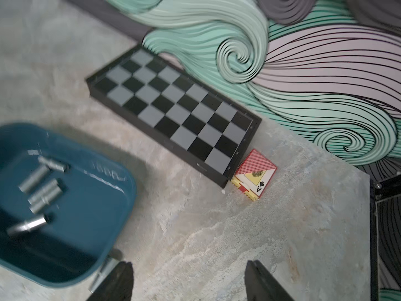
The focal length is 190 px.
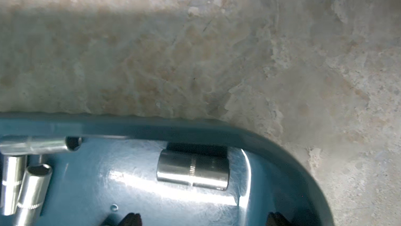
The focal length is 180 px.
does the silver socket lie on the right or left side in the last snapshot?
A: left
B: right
A
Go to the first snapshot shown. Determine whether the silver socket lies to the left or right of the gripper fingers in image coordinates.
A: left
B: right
A
